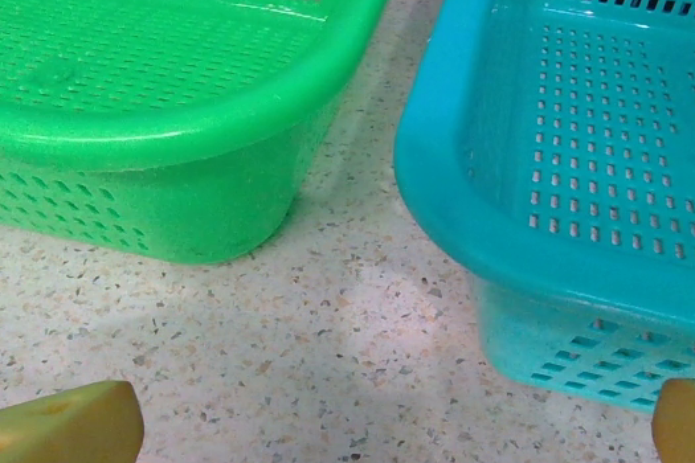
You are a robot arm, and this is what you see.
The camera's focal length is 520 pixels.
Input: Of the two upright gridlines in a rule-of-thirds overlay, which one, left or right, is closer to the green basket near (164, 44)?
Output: left
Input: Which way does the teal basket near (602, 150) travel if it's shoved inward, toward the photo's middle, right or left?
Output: left
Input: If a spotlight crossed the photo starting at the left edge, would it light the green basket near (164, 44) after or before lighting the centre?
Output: before
